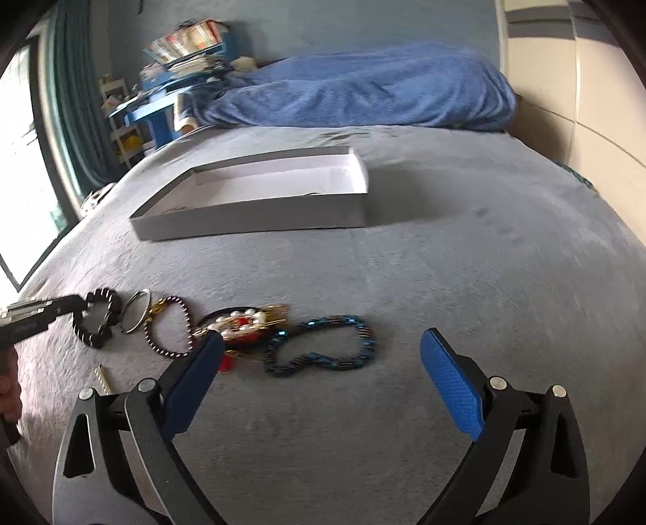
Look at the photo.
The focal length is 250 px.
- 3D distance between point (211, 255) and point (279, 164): 220 millimeters
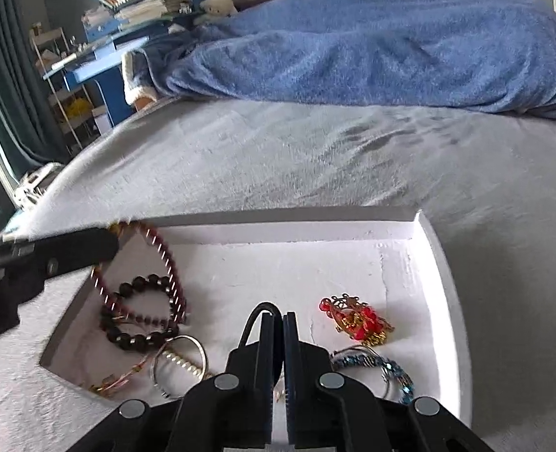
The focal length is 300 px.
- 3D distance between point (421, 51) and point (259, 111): 441 millimeters
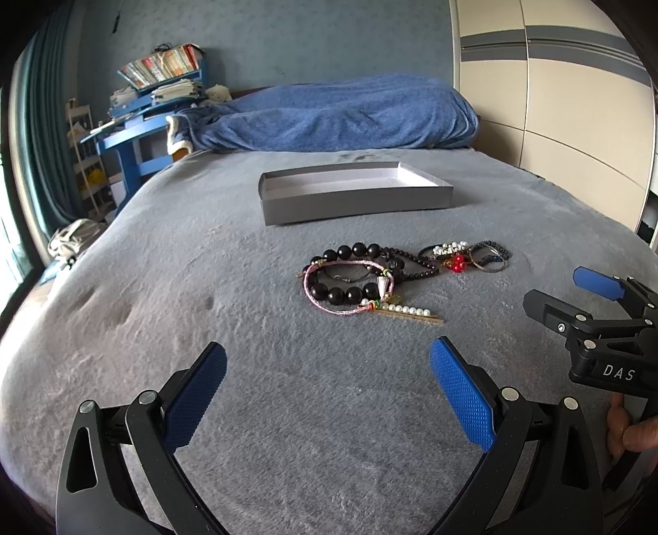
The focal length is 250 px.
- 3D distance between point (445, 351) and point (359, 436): 67 millimeters
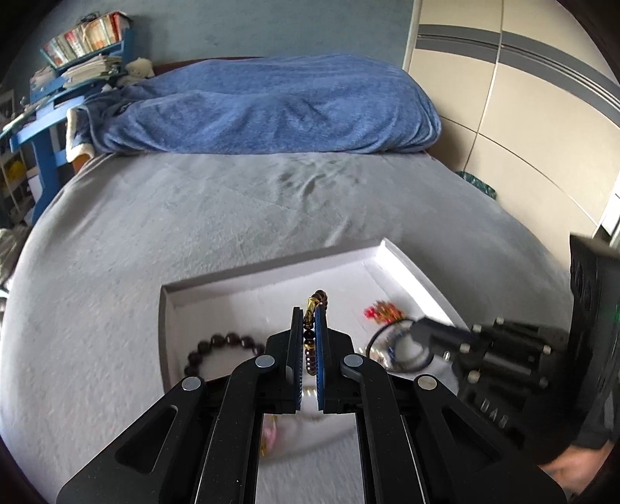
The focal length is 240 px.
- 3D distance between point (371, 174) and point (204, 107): 560 millimeters
